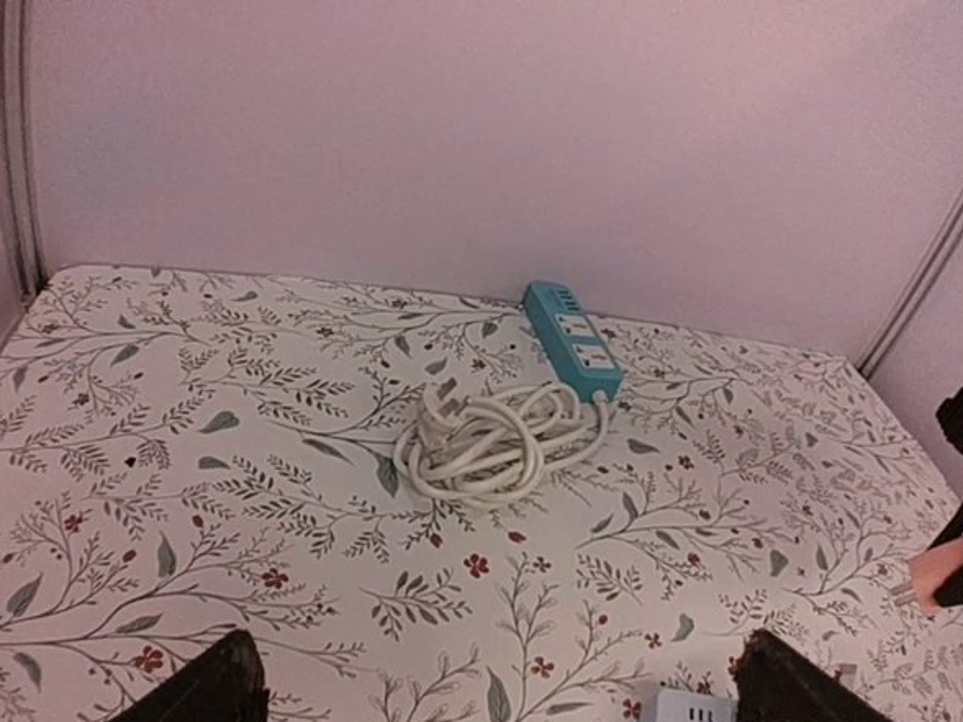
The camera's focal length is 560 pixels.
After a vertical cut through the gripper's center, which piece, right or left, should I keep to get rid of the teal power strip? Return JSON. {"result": "left"}
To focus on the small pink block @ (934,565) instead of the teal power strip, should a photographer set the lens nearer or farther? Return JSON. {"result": "nearer"}
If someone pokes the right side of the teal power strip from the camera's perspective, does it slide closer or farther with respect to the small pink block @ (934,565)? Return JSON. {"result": "farther"}
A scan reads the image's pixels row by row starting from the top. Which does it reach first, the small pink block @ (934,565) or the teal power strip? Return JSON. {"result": "the teal power strip"}
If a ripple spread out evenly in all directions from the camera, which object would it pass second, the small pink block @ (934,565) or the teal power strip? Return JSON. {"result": "the teal power strip"}
